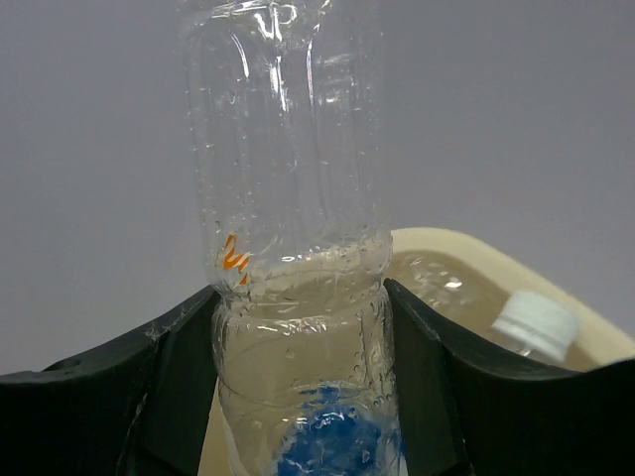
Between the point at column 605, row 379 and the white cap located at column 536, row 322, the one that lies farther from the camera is the white cap located at column 536, row 322.
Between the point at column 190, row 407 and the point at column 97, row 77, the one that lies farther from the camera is the point at column 97, row 77.
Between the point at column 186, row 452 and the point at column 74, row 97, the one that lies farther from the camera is the point at column 74, row 97.
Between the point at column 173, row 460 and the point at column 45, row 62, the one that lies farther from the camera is the point at column 45, row 62.
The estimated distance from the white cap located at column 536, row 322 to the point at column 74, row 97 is forty-three centimetres.
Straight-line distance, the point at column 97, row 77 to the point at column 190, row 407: thirty-eight centimetres.
